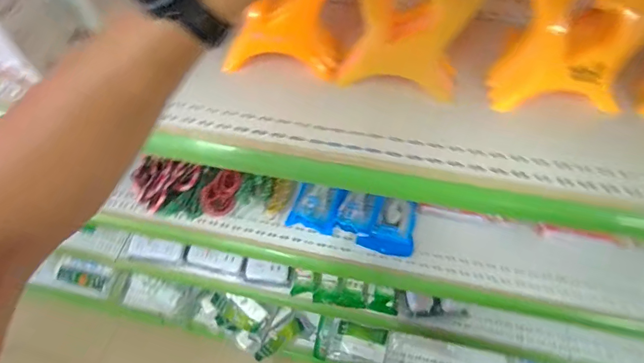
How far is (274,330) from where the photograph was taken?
1.296m

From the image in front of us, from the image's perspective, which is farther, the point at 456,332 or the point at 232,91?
the point at 456,332

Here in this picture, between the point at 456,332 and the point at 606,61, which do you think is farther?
the point at 456,332

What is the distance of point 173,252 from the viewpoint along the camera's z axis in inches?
41.68

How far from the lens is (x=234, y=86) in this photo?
1.889 ft

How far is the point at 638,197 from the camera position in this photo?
44.1cm

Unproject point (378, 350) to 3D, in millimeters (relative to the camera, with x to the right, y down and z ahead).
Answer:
(184, 547, 1261)

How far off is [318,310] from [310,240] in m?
0.345

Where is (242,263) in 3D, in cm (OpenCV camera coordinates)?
(-21.1, 21.7, 103.5)

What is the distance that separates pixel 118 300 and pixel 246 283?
0.653m

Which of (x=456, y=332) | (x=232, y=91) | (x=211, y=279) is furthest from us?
(x=211, y=279)

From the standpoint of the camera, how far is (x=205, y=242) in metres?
0.767

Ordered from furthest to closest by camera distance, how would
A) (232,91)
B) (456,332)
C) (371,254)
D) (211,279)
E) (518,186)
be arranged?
(211,279) → (456,332) → (371,254) → (232,91) → (518,186)

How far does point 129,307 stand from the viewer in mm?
1401

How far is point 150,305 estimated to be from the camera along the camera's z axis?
1.398 m

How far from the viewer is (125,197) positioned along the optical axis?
81.3 cm

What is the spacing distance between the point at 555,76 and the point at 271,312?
1094 mm

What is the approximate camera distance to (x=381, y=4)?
491 millimetres

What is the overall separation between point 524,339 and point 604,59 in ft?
2.386

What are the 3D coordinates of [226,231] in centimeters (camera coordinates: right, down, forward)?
(-19.1, 10.1, 78.0)

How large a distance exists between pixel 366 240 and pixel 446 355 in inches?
29.09

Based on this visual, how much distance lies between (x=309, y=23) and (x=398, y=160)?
0.745 feet

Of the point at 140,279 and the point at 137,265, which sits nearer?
the point at 137,265
